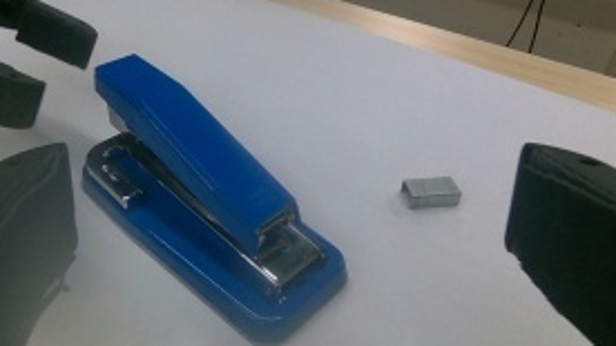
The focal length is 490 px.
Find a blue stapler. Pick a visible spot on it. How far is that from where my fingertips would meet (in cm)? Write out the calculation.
Where the fingertips would meet: at (283, 159), depth ≈ 11.2 cm
Blue stapler: at (177, 181), depth ≈ 20.7 cm
Ahead = object depth - fingertip depth = 20.7 - 11.2 = 9.5 cm
Right of the fingertips ≈ -3.7 cm
Down from the fingertips ≈ 1.5 cm
Total distance = √(ahead² + right² + down²) = √(9.5² + (-3.7)² + 1.5²) = 10.3 cm
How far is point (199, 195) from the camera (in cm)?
18.5
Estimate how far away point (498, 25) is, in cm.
131.2
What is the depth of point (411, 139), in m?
0.272
